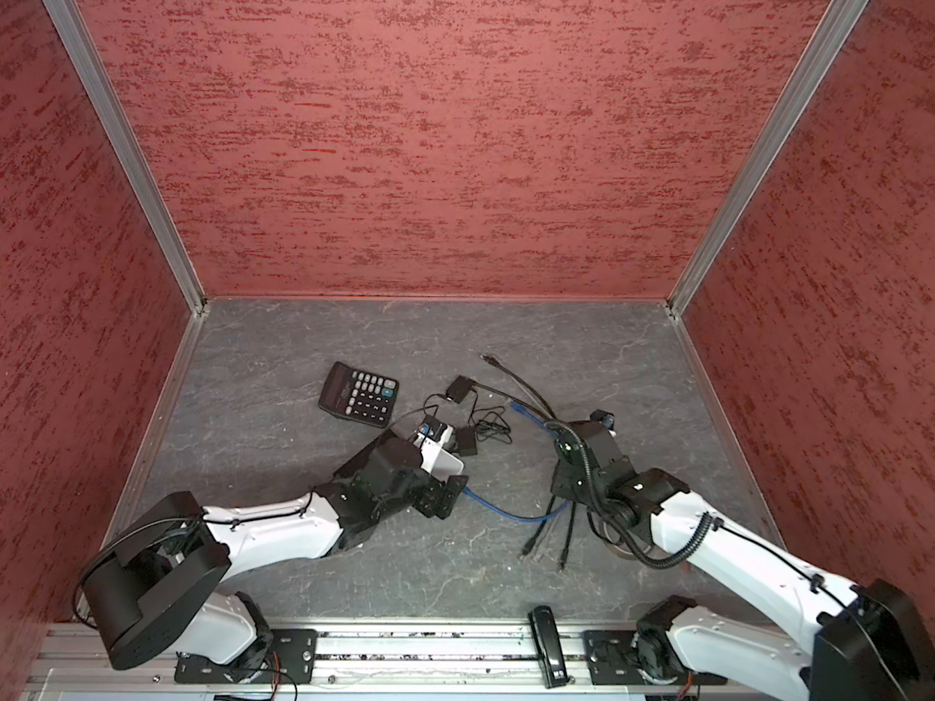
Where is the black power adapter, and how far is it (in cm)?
(463, 386), 106.4 cm
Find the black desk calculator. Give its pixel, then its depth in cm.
(350, 393), 103.2 cm
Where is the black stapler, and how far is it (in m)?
(545, 633), 0.745 m
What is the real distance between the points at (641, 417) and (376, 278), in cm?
67.2
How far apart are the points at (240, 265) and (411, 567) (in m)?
0.784
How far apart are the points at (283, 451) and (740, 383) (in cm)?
95.0
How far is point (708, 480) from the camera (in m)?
0.951
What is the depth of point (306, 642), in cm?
76.7
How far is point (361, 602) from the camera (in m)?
0.806
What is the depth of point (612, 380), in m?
1.101
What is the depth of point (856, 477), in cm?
77.4
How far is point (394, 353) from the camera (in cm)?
113.8
